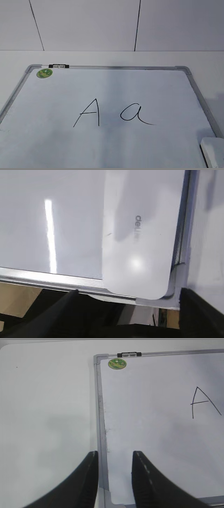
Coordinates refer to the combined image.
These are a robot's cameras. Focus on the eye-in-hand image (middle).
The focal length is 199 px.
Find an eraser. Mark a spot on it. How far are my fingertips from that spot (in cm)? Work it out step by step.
Where the fingertips would meet: at (128, 301), depth ≈ 12.1 cm
Eraser: at (139, 239), depth ≈ 16.5 cm
Forward = object depth - fingertip depth = 16.5 - 12.1 = 4.4 cm
Right of the fingertips ≈ 0.9 cm
Down from the fingertips ≈ -4.3 cm
Total distance = √(forward² + right² + down²) = √(4.4² + 0.9² + (-4.3)²) = 6.2 cm
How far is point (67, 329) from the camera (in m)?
0.098
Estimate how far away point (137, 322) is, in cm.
70.1
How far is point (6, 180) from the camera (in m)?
0.222
